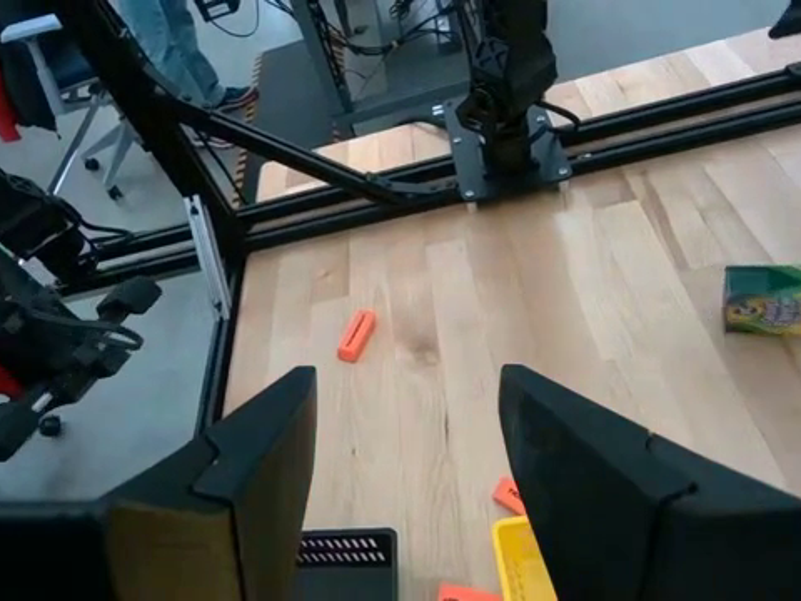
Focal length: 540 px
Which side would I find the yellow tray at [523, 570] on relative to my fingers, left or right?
Right.
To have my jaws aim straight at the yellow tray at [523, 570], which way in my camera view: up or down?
Down.
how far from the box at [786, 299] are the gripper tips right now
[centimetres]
Approximately 44.4 cm.
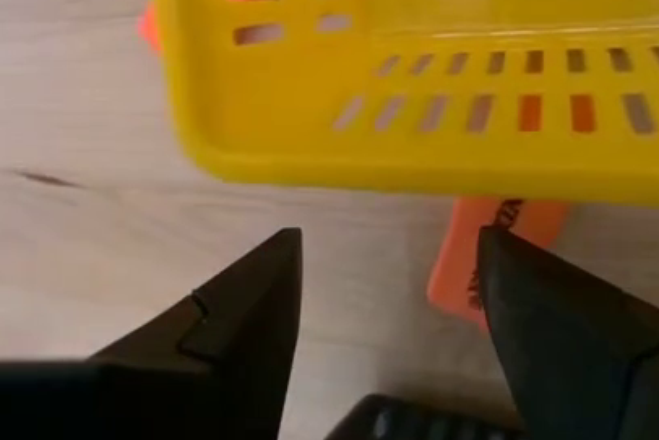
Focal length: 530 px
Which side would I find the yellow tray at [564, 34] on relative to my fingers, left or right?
Right.
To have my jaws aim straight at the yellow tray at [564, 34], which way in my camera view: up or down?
Up.
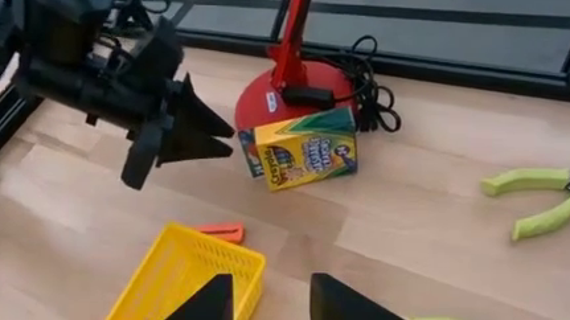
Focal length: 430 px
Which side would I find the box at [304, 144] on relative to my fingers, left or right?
Right.
